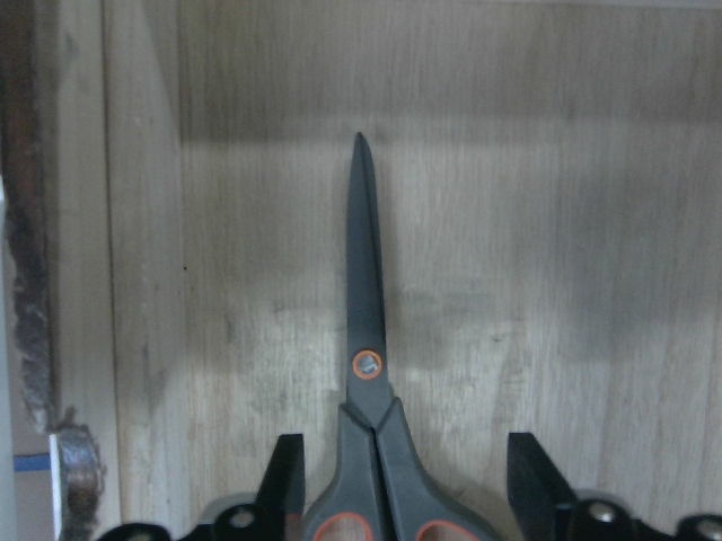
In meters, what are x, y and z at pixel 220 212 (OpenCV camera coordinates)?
(-0.052, -0.020, 0.187)

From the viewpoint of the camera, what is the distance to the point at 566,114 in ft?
0.624

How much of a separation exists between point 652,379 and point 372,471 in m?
0.113

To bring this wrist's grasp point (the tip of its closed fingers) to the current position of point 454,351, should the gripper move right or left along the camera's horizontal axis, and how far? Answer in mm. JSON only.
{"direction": "right", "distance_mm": 21}

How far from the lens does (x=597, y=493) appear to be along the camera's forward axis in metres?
0.200

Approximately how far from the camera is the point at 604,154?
0.631 ft

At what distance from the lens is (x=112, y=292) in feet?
0.489

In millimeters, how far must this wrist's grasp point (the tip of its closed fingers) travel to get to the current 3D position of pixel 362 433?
31

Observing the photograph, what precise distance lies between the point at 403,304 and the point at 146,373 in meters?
0.090

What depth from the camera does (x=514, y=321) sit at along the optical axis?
0.196 metres

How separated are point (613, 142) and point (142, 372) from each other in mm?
179

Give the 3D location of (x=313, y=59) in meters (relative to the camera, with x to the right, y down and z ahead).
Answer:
(-0.019, -0.074, 0.184)

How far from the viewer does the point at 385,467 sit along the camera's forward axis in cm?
19.0

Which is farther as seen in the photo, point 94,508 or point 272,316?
point 272,316

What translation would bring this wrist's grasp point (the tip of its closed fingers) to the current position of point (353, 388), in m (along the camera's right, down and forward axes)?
(-0.016, -0.015, 0.030)

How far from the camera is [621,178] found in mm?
193

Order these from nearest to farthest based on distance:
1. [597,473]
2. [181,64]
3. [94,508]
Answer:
1. [94,508]
2. [181,64]
3. [597,473]

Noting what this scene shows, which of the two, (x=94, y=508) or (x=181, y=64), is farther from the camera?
(x=181, y=64)

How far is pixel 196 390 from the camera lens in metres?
0.193

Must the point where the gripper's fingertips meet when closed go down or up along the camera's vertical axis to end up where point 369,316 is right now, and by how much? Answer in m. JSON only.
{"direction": "up", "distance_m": 0.042}

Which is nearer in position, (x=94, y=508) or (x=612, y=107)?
(x=94, y=508)

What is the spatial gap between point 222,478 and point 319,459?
1.46 inches

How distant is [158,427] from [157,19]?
0.412ft

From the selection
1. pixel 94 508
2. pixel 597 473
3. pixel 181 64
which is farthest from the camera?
pixel 597 473

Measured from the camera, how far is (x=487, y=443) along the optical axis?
20.0cm

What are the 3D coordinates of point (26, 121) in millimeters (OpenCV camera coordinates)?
(-76, -33, 117)
